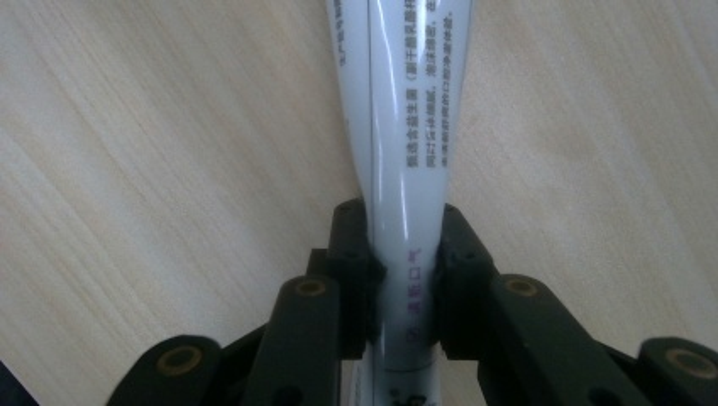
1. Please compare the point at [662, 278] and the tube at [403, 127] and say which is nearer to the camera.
the tube at [403, 127]
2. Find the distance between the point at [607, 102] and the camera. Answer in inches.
4.2 inches
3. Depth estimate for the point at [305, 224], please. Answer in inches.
4.5 inches
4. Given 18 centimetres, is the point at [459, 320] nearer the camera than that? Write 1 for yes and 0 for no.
1
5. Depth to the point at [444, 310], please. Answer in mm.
76 millimetres
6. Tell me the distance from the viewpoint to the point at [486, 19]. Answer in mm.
102 millimetres
